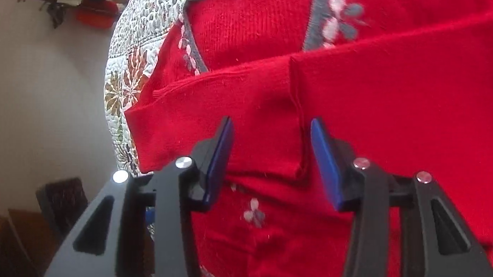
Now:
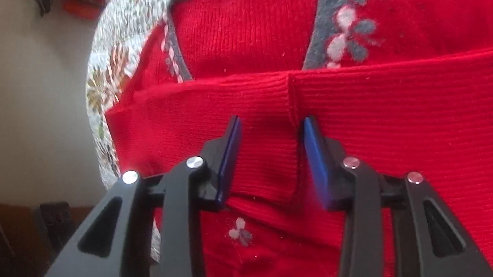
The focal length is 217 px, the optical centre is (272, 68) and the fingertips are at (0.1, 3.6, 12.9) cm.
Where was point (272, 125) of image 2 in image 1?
[277, 104]
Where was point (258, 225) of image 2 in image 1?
[270, 203]
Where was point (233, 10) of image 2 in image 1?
[242, 6]
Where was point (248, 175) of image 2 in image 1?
[259, 153]
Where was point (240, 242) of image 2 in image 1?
[254, 223]
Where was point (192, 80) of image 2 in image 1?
[208, 72]
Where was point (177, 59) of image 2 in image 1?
[194, 55]
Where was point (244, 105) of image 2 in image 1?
[253, 88]
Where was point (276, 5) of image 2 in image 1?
out of view
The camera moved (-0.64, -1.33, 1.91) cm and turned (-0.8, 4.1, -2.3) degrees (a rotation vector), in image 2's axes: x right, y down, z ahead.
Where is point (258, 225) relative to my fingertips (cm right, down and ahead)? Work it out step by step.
Same point in image 1: (270, 203)
Lens distortion: too large to triangulate
Estimated depth ≈ 14.1 cm
Right of the camera ≈ -1.1 cm
Down from the camera ≈ 12.6 cm
From the fingertips = (right, down, depth) - fingertips = (-1.1, 12.6, 14.1) - (0.1, 3.6, 12.9) = (-1.2, 9.0, 1.2) cm
If I closed now, would that point be between the fingertips? no
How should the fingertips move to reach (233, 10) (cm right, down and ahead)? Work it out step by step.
Same point in image 1: (242, 6)
Lens distortion: small
Corrected for the turn = (242, 6) rotated by (0.8, -4.1, 2.3) degrees = (228, 0)
Parallax in y = 0 - 10 = -10 px
Pixels from centre = 0 - 68 = -68 px
Depth = (focal length * move down - pixels from centre * move ahead) / parallax = (217 * (-1.33) - (-68) * 1.91) / (-10) = (-288.61 - (-129.88)) / (-10) = -158.73 / (-10) = 15.9 cm
Right of the camera ≈ -2.9 cm
Down from the camera ≈ -4.4 cm
From the fingertips = (right, down, depth) - fingertips = (-2.9, -4.4, 15.9) - (0.1, 3.6, 12.9) = (-3.0, -8.0, 3.0) cm
If I closed now, would that point be between the fingertips? no
